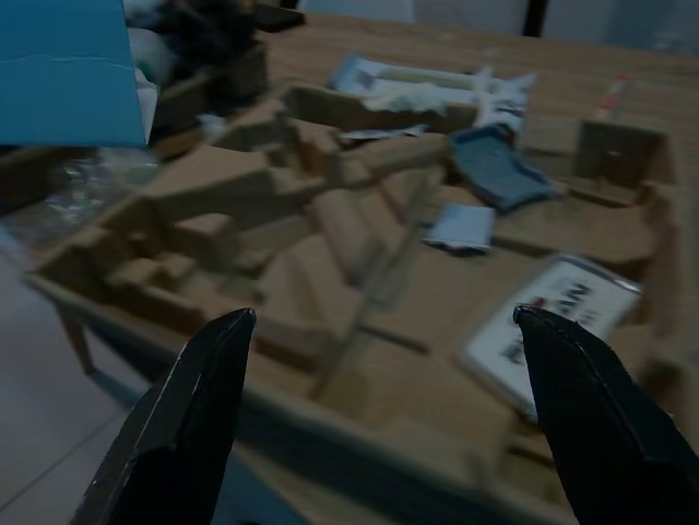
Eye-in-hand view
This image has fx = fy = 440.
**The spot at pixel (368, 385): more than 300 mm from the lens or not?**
No.

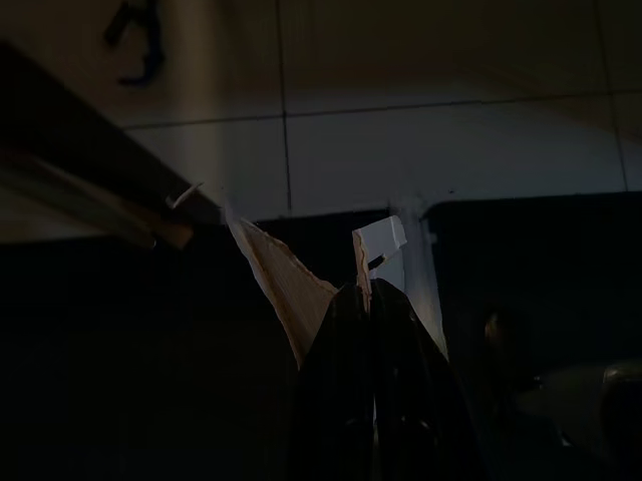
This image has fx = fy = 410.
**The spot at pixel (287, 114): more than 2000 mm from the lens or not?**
No.

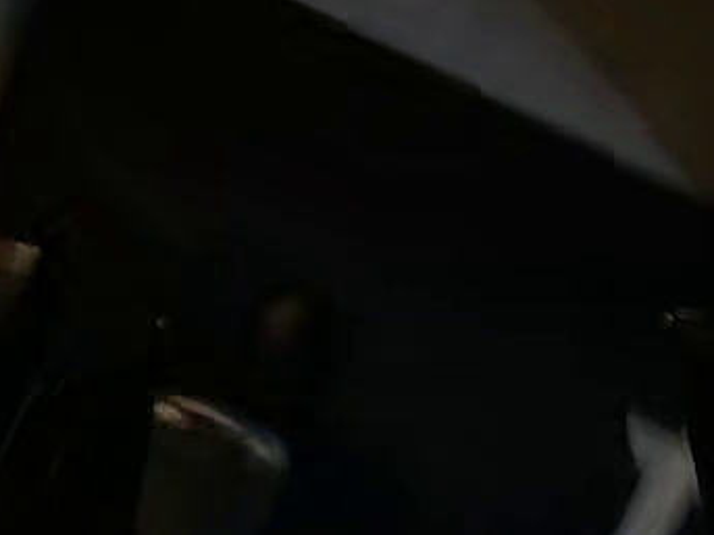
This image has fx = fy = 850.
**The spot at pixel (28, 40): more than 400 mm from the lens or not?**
Yes.

